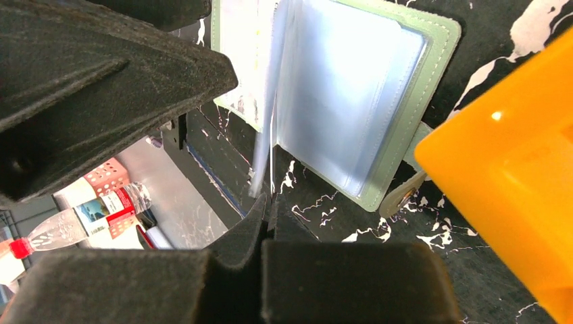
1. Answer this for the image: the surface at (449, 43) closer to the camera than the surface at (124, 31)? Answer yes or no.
no
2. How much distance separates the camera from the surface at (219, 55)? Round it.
10 centimeters
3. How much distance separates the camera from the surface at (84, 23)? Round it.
8 centimeters
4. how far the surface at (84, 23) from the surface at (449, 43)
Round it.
12 centimeters
